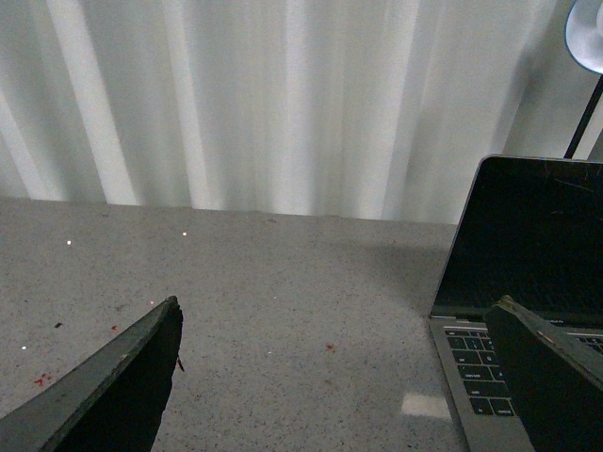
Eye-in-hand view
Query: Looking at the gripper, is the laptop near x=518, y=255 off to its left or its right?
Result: Right, as far as I can tell.
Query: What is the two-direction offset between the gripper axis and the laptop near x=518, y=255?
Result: Move 210mm to the right and 139mm down.
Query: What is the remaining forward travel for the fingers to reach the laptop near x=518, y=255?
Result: Roughly 236mm.
